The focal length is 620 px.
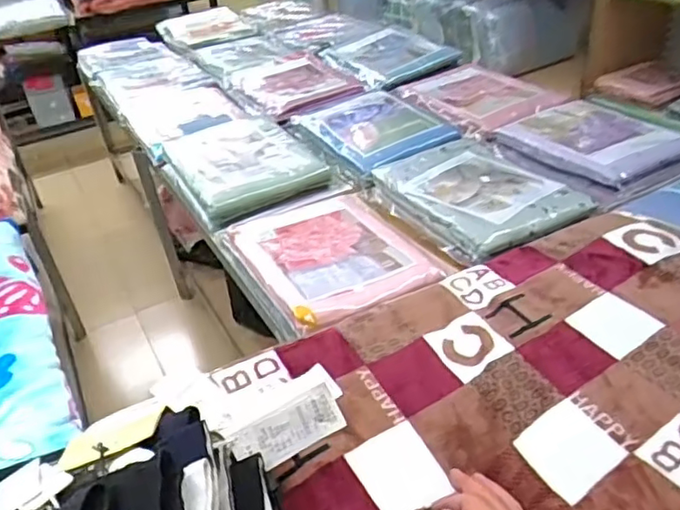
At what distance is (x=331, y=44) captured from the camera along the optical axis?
2.260m

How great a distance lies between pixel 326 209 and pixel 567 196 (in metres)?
0.474

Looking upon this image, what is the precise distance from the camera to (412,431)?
2.044ft

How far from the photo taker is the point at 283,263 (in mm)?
1069

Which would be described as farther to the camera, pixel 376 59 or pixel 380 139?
pixel 376 59

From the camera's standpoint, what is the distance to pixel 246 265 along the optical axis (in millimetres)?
1087

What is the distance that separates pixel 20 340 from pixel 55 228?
6.405ft

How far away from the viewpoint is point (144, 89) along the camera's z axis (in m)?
2.061

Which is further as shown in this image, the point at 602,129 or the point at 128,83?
the point at 128,83

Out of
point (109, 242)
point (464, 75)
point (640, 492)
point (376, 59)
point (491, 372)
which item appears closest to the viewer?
point (640, 492)

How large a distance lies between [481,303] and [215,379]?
0.335 m

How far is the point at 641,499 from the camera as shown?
21.26 inches

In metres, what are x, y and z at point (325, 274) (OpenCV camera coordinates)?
(-0.024, 0.032, 1.020)

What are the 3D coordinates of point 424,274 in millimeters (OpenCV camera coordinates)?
(139, 32, 1010)

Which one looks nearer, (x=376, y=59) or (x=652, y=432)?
(x=652, y=432)

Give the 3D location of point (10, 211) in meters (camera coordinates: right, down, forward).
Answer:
(-0.705, -0.094, 1.322)

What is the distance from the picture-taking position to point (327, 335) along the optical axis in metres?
0.725

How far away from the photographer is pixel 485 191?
1.230 metres

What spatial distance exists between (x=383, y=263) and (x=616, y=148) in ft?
2.069

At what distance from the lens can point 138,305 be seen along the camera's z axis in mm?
1952

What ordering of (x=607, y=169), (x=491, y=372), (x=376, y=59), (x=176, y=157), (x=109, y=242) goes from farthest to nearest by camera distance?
(x=109, y=242) > (x=376, y=59) > (x=176, y=157) > (x=607, y=169) > (x=491, y=372)

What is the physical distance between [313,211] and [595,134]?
0.808 metres

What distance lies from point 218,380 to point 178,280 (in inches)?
51.96
